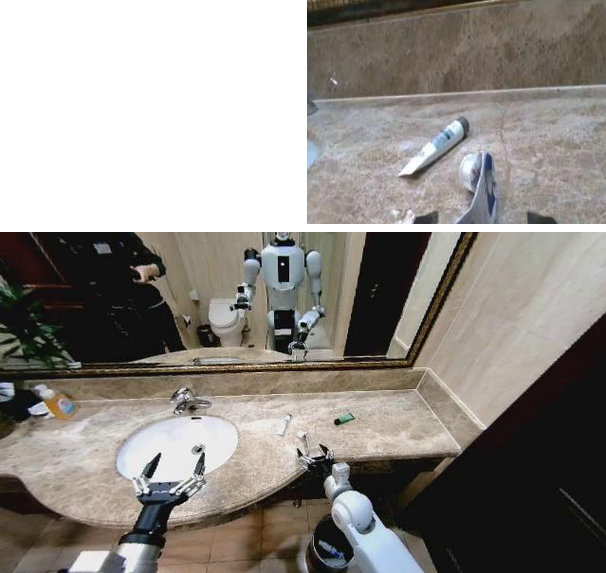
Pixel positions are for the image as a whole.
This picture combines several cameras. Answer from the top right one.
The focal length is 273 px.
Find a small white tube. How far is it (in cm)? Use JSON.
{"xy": [434, 147], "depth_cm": 35.1}
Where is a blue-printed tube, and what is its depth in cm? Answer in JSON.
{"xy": [483, 186], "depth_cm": 22.5}
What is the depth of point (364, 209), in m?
0.29
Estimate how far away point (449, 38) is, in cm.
53.4
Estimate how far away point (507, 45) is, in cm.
51.0
